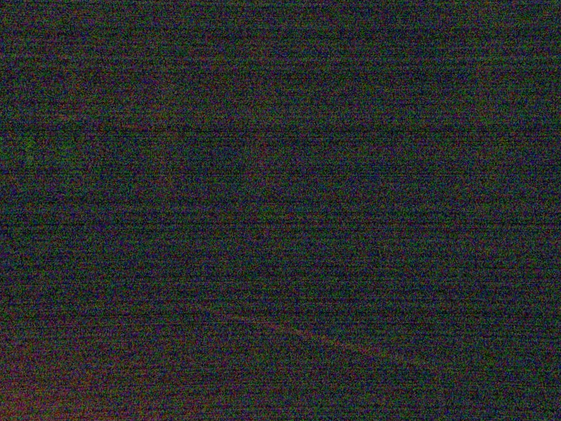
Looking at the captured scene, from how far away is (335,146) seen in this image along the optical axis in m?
49.1

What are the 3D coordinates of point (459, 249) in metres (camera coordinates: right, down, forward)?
(3.26, 0.70, 10.49)

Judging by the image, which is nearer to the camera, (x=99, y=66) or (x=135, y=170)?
(x=99, y=66)

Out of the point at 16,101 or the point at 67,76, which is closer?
the point at 67,76

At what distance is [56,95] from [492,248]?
1990cm

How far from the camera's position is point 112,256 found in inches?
463

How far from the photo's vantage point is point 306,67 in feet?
67.7

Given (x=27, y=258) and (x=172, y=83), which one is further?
(x=172, y=83)

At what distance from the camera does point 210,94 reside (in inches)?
997

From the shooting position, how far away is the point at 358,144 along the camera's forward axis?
4510 centimetres

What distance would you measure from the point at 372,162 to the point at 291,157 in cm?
1253

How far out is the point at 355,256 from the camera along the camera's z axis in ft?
35.3

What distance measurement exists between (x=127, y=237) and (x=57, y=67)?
24.5 feet

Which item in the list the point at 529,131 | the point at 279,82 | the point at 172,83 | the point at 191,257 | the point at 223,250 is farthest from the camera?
the point at 529,131

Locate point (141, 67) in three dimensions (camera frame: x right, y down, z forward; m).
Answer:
(-4.66, -4.72, 20.01)

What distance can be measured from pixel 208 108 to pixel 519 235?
2260cm

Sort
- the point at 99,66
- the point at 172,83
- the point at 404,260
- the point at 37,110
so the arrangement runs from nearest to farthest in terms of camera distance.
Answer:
the point at 404,260 < the point at 172,83 < the point at 99,66 < the point at 37,110

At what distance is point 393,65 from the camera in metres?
20.7

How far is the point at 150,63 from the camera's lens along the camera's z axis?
64.2 ft

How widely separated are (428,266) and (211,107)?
20.8 meters

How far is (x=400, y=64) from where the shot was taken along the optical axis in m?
20.7

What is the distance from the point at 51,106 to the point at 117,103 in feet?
8.84

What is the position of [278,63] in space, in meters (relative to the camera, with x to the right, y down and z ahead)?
(-0.03, -3.63, 14.78)
